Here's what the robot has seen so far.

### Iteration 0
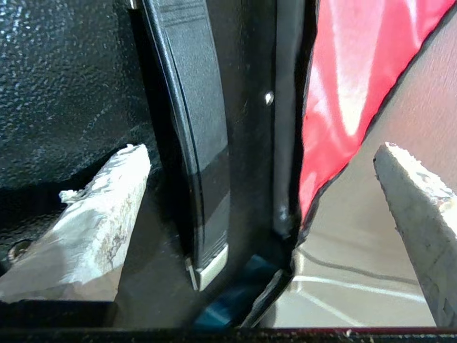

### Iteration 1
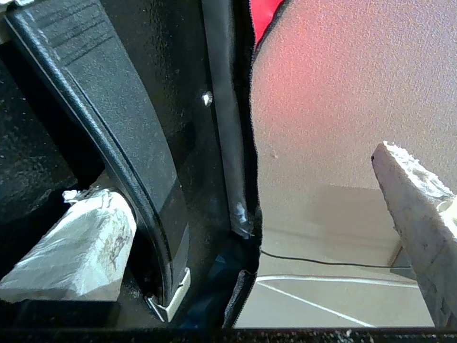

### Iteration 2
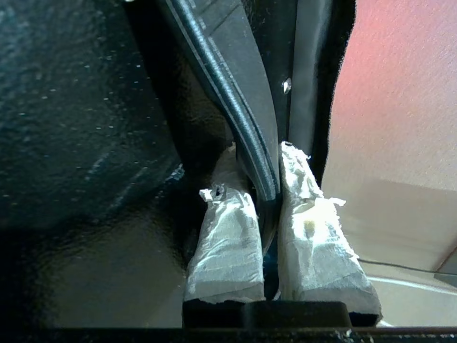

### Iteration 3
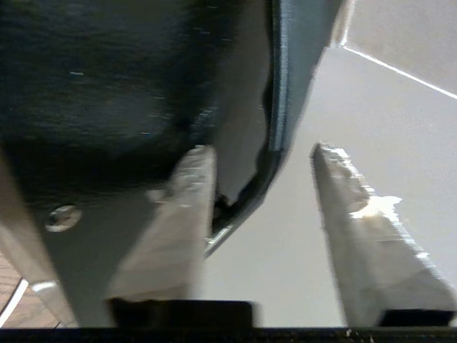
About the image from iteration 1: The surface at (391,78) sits three hundred eighteen millimetres from the camera.
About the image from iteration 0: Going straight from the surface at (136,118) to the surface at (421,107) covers three hundred forty-three millimetres.
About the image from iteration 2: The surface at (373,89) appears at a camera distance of three hundred forty-seven millimetres.
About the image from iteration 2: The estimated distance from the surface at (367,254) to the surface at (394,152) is two hundred forty-four millimetres.
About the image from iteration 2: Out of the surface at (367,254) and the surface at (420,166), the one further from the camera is the surface at (367,254).
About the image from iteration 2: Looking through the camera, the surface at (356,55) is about three hundred thirty-four millimetres away.
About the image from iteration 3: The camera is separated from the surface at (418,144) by four hundred ten millimetres.
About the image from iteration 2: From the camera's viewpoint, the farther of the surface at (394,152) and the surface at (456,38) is the surface at (394,152).
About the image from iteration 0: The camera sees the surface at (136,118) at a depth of one hundred twenty-one millimetres.
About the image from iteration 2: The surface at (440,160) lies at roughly three hundred fifty-three millimetres from the camera.
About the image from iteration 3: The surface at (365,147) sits four hundred twenty-nine millimetres from the camera.
